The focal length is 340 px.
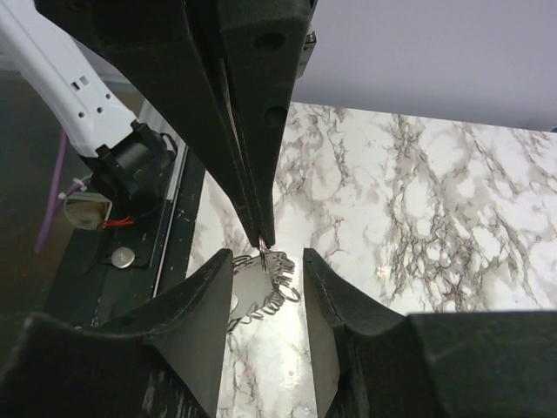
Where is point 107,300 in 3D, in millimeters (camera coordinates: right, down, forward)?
(-220, 113, 430)

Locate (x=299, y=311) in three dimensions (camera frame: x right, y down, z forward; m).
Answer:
(0.025, 0.133, 0.452)

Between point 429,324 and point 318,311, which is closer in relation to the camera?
point 429,324

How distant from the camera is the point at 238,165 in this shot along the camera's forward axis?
5.13 inches

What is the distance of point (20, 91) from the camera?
586 mm

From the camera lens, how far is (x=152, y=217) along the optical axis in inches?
19.36

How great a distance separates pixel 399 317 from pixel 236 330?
0.39 metres

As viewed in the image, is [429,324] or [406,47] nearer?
[429,324]

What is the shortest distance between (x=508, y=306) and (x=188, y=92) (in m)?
0.56

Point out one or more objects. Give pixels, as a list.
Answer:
- keyring (262, 251)

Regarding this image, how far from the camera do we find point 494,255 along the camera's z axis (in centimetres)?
52.7

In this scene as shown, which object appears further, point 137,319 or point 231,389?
point 231,389

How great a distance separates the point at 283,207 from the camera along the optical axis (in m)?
0.53

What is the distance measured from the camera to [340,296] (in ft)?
0.30

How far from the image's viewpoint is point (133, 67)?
82 millimetres

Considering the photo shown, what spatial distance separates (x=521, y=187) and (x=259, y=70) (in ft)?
2.21

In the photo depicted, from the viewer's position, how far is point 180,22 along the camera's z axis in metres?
0.07

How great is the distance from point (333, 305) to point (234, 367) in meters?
0.37
